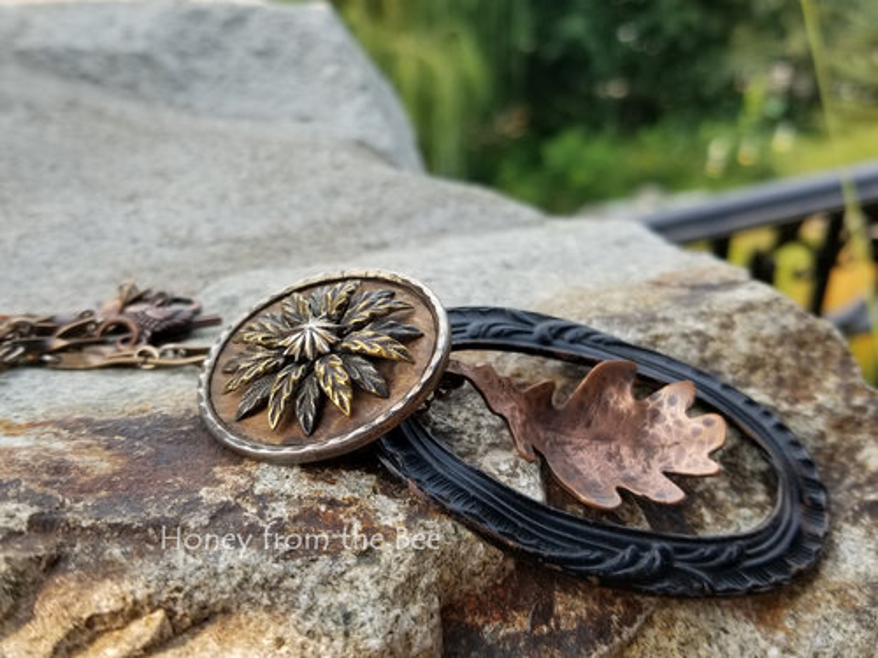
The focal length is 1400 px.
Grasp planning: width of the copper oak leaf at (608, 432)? About 2.0 centimeters
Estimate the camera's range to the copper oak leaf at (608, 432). About 19.3 centimeters
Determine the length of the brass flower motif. About 2.7 centimeters
